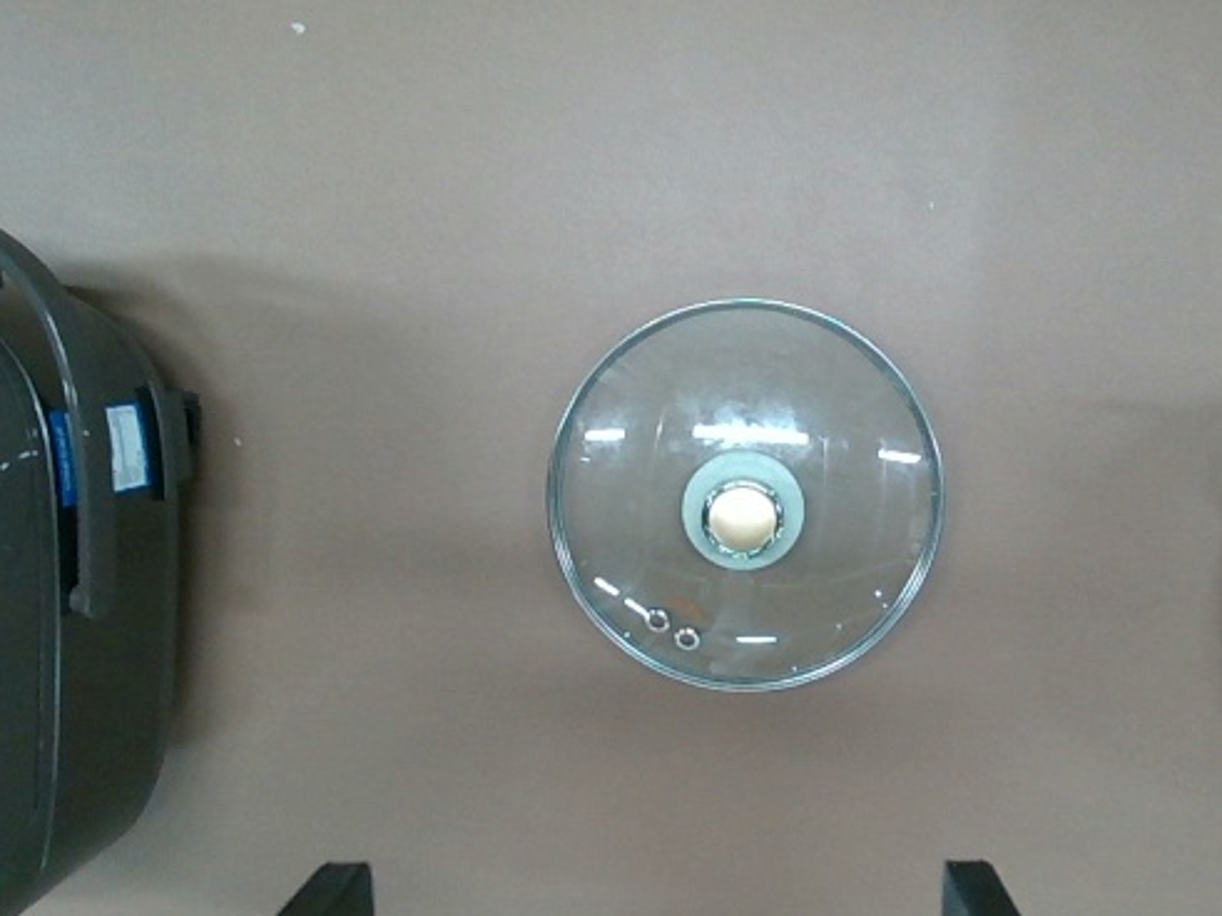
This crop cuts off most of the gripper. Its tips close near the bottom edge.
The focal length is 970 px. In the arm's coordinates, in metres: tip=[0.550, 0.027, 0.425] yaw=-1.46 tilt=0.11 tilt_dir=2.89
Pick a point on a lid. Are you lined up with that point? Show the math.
Lid: at (745, 476)
Where the gripper would land: (730, 500)
Error right in the image ≈ 0.008 m
Error up in the image ≈ 0.010 m
Image right, in the arm's axes = (cos(yaw), sin(yaw)) = (cos(-1.46), sin(-1.46)) = (0.111, -0.994)
Image up, in the arm's axes = (-sin(yaw), cos(yaw)) = (0.994, 0.111)
Move = error right * image right + error up * image up = 0.008 * (0.111, -0.994) + 0.010 * (0.994, 0.111) = (0.011, -0.007) m
Goal = tip + move = (0.550, 0.027) + (0.011, -0.007) = (0.561, 0.020) m
Length of the move = sqrt(0.011^2 + (-0.007)^2) = 0.013 m
Lined up (within 0.02 m)? 0.013 < 0.02, so yes
